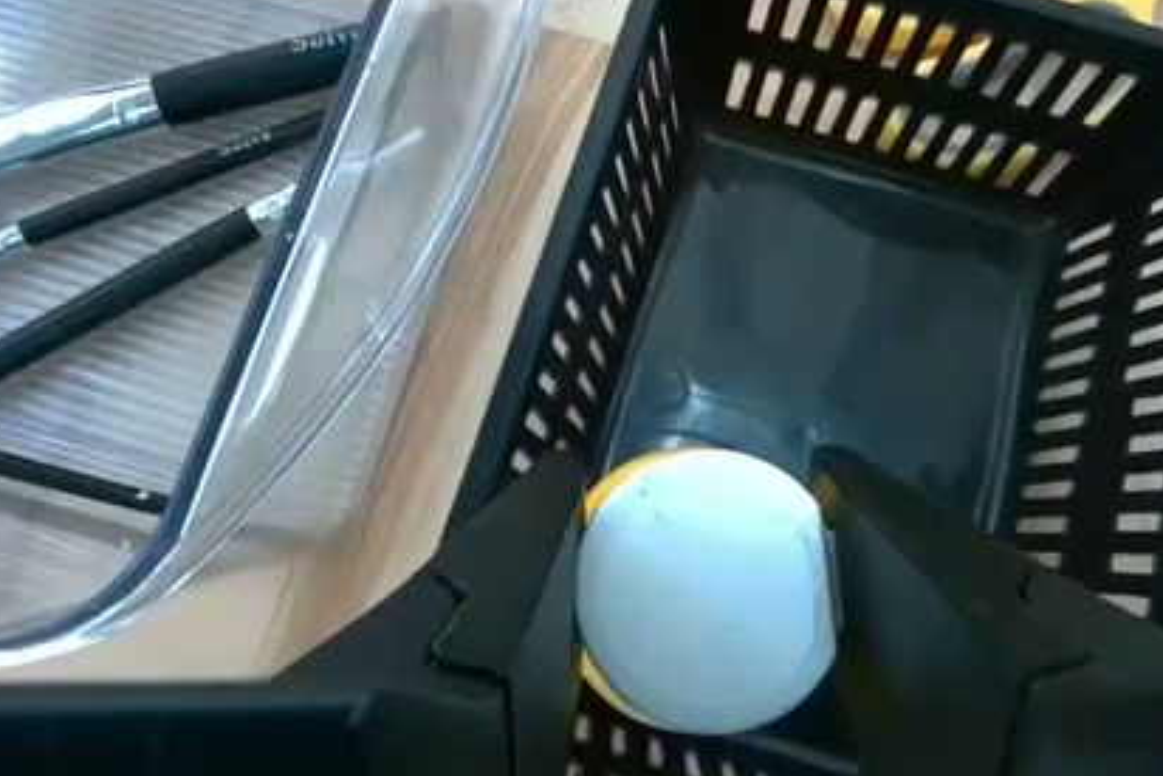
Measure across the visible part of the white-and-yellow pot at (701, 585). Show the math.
True size ≈ 2.8 cm
Edge pixels: (707, 447), (707, 735)
Size in the image = 735 - 447 = 288 px
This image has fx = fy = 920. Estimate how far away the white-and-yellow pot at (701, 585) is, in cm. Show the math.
Distance from the camera = focal length × true size / size in the image = 920 × 2.8 / 288 = 8.9 cm
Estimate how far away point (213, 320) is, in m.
0.198
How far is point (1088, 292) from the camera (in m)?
0.185
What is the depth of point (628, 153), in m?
0.167
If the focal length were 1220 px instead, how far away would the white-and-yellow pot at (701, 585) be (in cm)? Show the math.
Distance from the camera = focal length × true size / size in the image = 1220 × 2.8 / 288 = 11.9 cm
